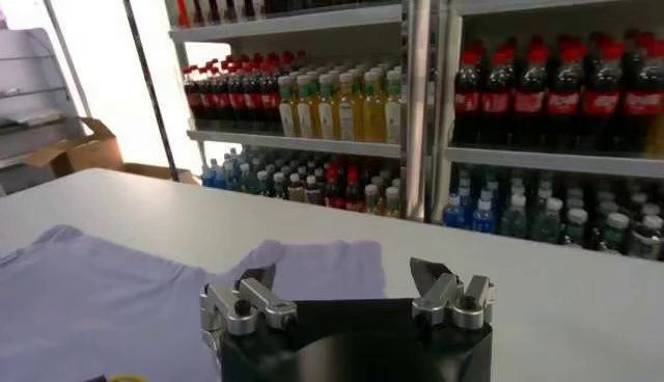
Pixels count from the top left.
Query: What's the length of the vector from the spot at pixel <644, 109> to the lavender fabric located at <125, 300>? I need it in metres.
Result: The distance from the spot at pixel <644, 109> to the lavender fabric located at <125, 300> is 0.994 metres.
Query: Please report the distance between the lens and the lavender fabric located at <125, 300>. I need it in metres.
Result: The photo places the lavender fabric located at <125, 300> at a depth of 0.379 metres.
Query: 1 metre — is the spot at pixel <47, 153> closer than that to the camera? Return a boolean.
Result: False
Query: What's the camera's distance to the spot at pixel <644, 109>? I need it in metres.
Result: Seen from the camera, the spot at pixel <644, 109> lies at a depth of 0.720 metres.
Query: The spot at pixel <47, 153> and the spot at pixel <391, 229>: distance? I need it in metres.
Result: As the crow flies, the spot at pixel <47, 153> to the spot at pixel <391, 229> is 2.820 metres.
